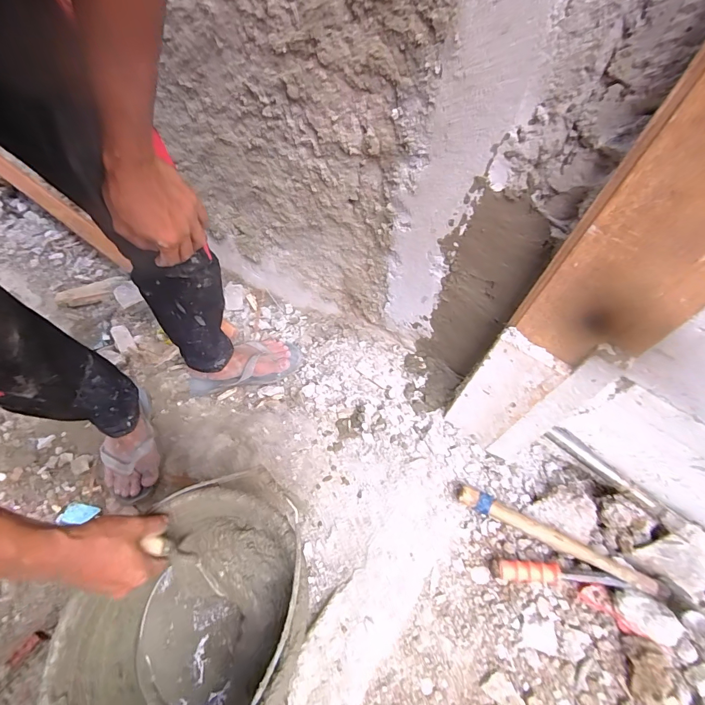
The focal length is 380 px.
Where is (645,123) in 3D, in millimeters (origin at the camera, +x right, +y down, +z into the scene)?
(258, -202, 336)

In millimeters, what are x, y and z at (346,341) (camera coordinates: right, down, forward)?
(-13, -25, 836)

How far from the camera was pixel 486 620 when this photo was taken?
0.59 meters

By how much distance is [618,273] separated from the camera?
36.7 centimetres

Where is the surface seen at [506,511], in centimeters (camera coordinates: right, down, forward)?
(24.8, 25.6, 61.3)

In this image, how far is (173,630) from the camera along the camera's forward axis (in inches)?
21.17

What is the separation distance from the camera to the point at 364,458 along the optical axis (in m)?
0.71

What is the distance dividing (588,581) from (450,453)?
0.27 metres

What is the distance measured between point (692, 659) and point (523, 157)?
0.73m

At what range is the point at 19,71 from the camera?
0.35 metres

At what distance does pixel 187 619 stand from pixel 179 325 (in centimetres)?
45.8

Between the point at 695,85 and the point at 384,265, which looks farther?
the point at 384,265

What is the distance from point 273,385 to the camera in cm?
83.2

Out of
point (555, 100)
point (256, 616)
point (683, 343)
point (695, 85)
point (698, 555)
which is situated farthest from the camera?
point (698, 555)

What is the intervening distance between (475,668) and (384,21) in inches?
33.80

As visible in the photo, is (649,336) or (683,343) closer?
(649,336)

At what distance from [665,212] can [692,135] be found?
2.25 inches

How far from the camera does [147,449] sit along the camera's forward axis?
0.74m

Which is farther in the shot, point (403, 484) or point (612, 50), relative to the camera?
point (403, 484)

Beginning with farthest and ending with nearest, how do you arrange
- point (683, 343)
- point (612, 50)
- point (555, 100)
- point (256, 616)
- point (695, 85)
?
point (256, 616)
point (683, 343)
point (555, 100)
point (612, 50)
point (695, 85)

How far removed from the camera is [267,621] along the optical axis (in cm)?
50.4

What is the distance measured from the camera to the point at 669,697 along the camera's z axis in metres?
0.53

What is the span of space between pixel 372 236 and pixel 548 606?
65.7 centimetres
